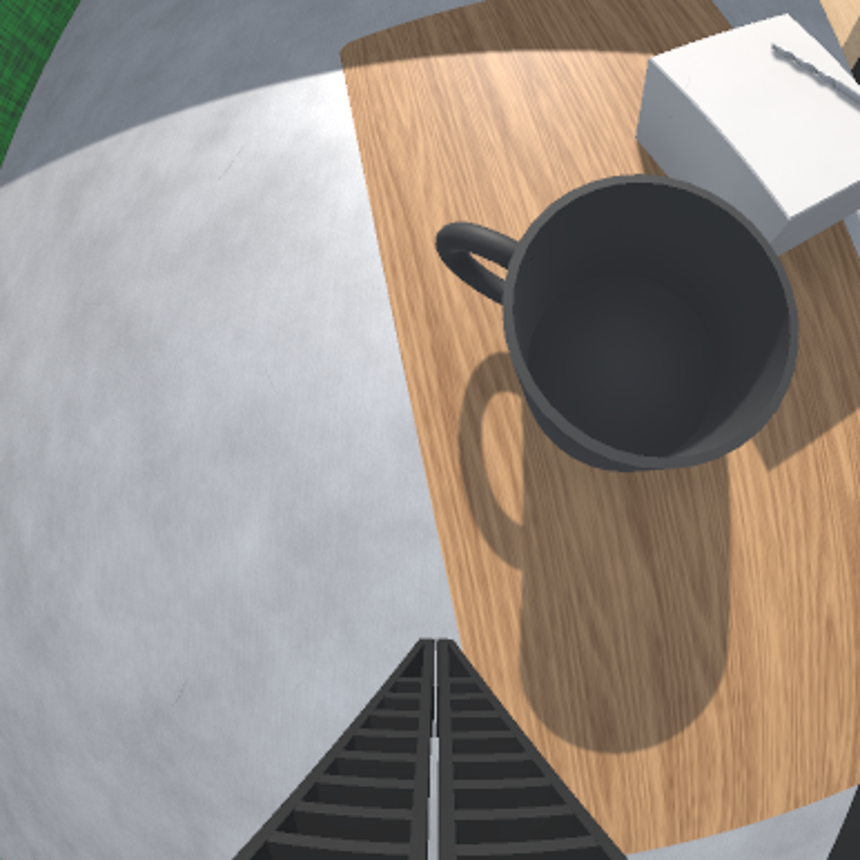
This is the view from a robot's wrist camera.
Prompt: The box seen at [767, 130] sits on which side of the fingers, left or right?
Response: right

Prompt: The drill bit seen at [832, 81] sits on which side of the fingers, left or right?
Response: right

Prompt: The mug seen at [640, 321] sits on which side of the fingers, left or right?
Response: right

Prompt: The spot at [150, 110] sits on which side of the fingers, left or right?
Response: left

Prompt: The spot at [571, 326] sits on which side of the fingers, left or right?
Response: right

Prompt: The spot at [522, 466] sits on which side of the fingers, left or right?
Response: right

